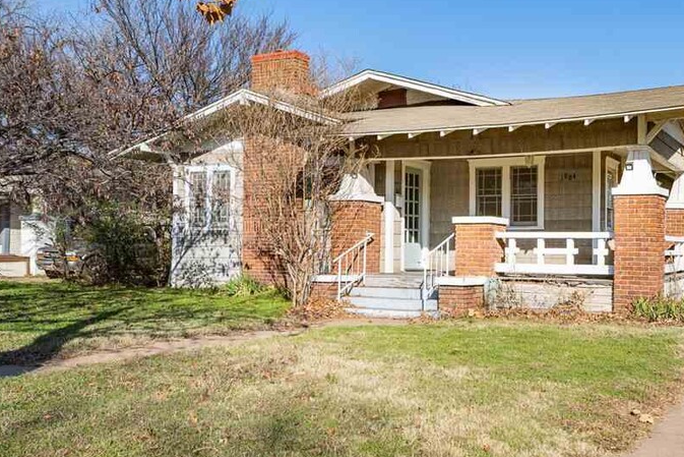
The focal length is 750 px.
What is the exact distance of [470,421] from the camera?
5396mm

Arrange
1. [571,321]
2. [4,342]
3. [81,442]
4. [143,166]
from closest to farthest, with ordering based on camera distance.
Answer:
1. [81,442]
2. [4,342]
3. [571,321]
4. [143,166]

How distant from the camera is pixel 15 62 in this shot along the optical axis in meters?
12.0

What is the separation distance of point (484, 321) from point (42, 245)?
16945 mm

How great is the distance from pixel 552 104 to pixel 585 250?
296cm

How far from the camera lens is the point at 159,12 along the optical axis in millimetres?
27829

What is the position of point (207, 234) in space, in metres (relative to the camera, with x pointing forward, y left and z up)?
(16.43, 2.81, -0.11)

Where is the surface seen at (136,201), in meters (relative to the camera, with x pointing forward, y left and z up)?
(17.61, 4.60, 0.65)

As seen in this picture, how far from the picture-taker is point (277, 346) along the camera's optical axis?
29.5 ft

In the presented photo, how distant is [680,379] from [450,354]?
2.38 meters

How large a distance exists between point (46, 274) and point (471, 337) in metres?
15.4

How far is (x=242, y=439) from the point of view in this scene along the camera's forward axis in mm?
5065

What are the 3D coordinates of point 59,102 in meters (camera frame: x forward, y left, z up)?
(11.83, 4.26, 1.93)

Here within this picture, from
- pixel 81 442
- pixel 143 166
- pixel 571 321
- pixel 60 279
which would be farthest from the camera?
pixel 60 279

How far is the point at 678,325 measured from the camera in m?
10.9

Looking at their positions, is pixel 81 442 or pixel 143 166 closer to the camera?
pixel 81 442

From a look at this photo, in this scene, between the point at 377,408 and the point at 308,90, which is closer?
the point at 377,408

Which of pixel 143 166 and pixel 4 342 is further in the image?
pixel 143 166

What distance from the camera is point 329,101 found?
44.9 ft

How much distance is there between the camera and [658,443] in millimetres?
5151

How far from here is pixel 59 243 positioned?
65.6 ft

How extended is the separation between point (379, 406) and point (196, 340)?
14.5ft

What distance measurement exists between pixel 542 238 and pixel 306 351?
19.0 feet
